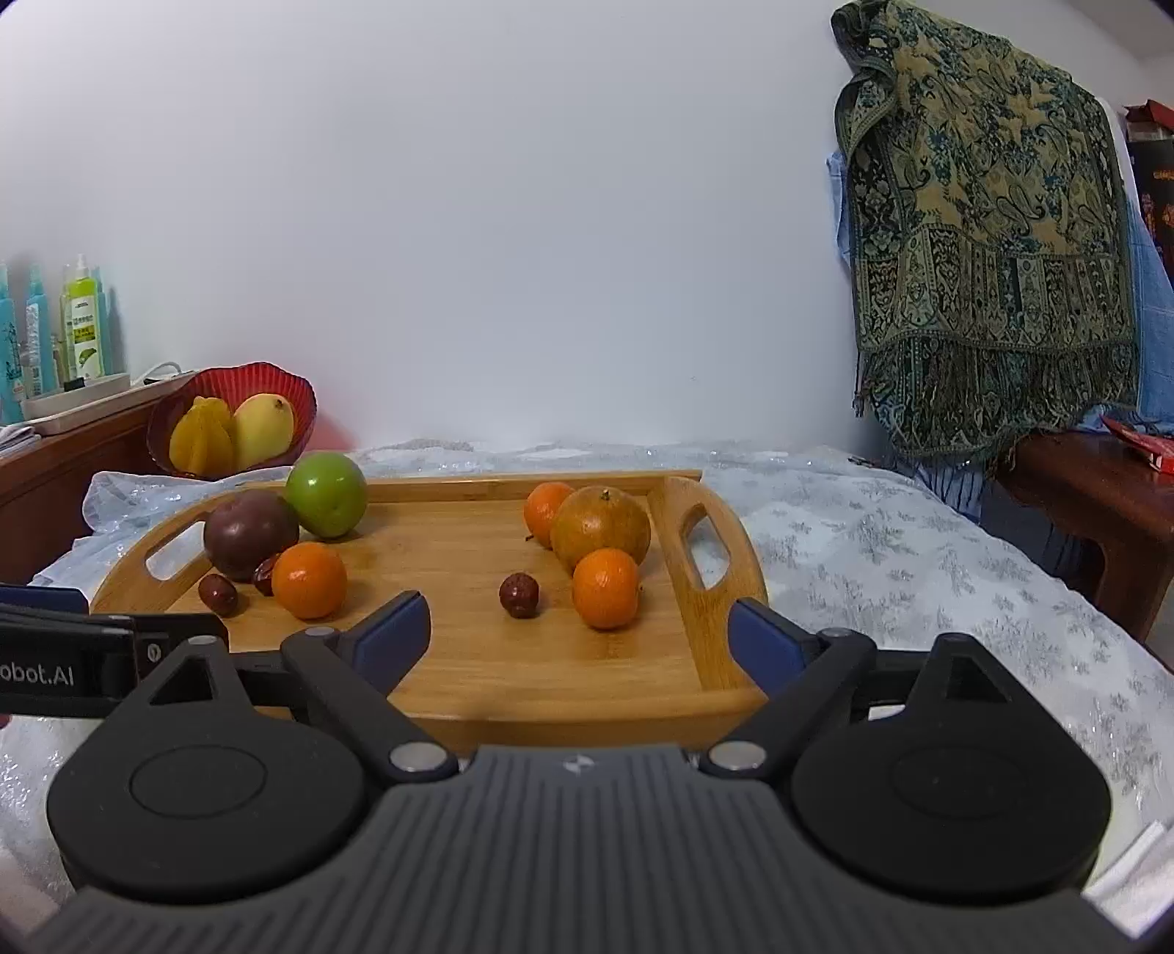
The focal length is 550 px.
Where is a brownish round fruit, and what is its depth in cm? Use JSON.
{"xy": [596, 518], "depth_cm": 27.4}
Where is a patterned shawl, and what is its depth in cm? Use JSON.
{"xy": [992, 286], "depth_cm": 53.8}
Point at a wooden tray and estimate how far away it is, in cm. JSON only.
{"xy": [548, 680], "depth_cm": 21.6}
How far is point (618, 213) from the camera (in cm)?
62.9
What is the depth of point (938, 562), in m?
0.305
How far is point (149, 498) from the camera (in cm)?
39.8
